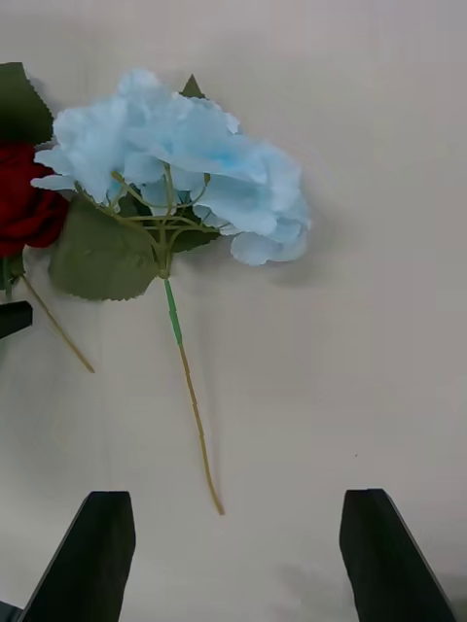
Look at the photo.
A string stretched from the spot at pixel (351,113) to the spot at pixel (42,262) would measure 264mm.
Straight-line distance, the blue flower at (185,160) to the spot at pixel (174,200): 33mm.
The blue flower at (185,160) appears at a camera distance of 190mm.
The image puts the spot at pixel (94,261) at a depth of 298mm.
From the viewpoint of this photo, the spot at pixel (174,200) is 220mm away.
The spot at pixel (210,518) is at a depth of 311mm.
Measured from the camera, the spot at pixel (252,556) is 305mm away.
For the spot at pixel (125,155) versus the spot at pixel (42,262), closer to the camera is the spot at pixel (125,155).
